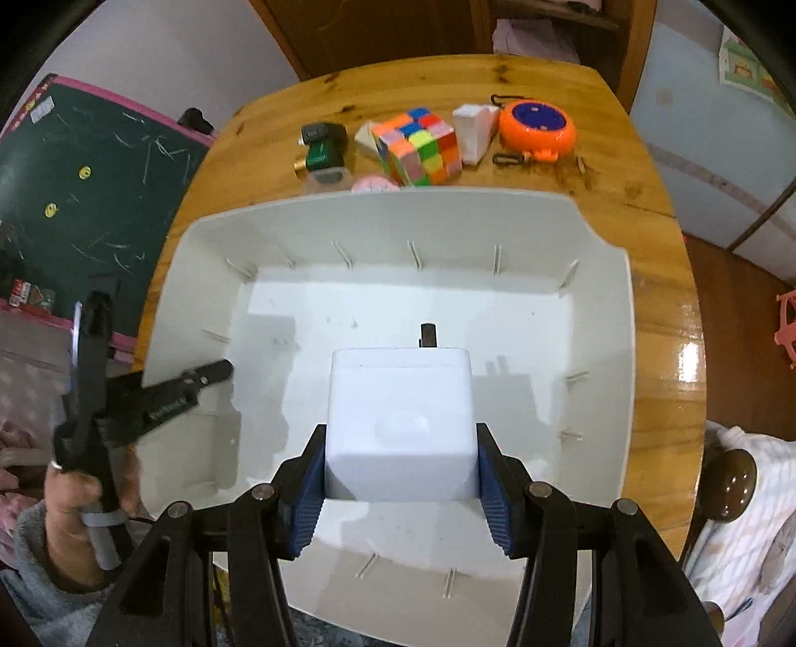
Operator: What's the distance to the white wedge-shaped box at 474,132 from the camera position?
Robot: about 21.0 cm
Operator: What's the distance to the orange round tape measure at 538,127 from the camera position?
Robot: about 20.3 cm
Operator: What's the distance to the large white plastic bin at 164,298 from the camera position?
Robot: about 19.3 cm
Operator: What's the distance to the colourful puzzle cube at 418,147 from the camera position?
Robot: about 20.1 cm
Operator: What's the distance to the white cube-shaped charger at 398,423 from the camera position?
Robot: about 9.2 cm
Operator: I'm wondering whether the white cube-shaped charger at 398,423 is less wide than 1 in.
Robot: no
